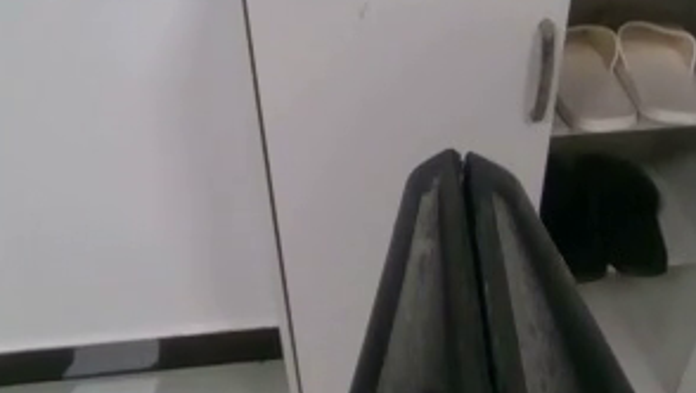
camera depth of the surface at (121, 211) ... 106.7 cm
3D distance between the surface at (249, 79) and the surface at (121, 211) ... 49.6 cm
further back: the surface at (659, 349) or the surface at (249, 79) ... the surface at (659, 349)
straight-line distance the surface at (53, 330) to the surface at (484, 1) ... 88.8 cm
the surface at (583, 185) observed depth ... 97.2 cm
d(the surface at (583, 185), the surface at (162, 294)) ... 63.4 cm
the surface at (484, 1) distance from lens ... 61.7 cm
the surface at (162, 294) camera depth ... 117.4 cm
